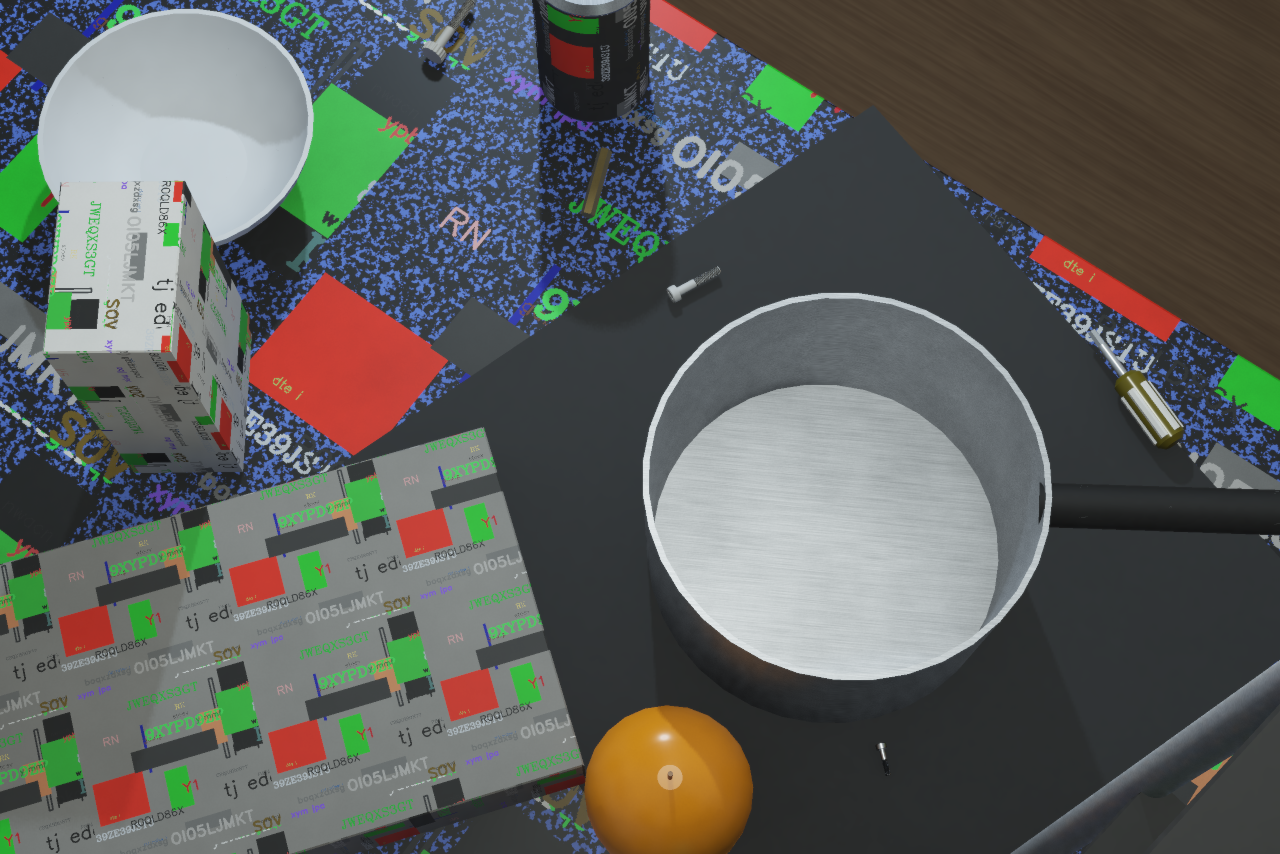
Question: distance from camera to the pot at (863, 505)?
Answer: 1027 mm

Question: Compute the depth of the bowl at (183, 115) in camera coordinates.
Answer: 1112 mm

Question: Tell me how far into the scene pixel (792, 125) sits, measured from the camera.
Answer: 1116 mm

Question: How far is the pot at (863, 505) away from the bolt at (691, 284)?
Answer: 161 mm

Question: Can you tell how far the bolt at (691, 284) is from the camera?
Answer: 1069 mm

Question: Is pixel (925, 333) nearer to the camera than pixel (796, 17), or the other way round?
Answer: Pixel (925, 333)

